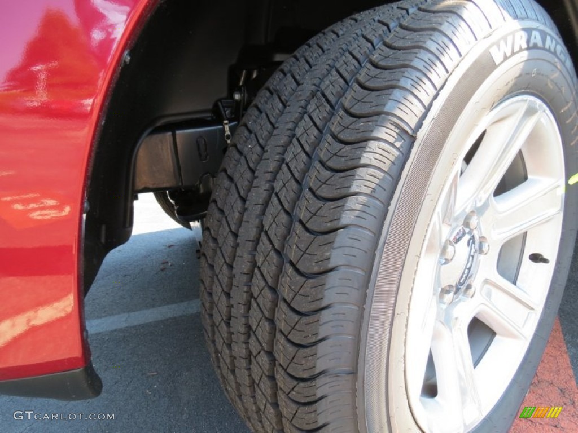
Operator: distance from camera to the wheel spoke at column 455, row 370? Answer in inches. Digits only.
Robot: 43.5
Operator: Guess how far the point at column 3, row 244 is from the lens. Answer in inches. Digits only.
Robot: 32.9
Operator: The point at column 452, row 3 and the wheel spoke at column 455, row 370: distance? Answer in inches. Digits only.
Robot: 22.5
Operator: How far does the camera sit from the point at column 400, row 357? Answer in inches. Digits only.
Robot: 36.6
Operator: How much distance separates the camera from the point at column 348, row 136? Answer in inches. Digits only.
Robot: 35.0
Operator: Estimate depth: the point at column 452, row 3. Answer in inches. Digits only.
Robot: 37.6
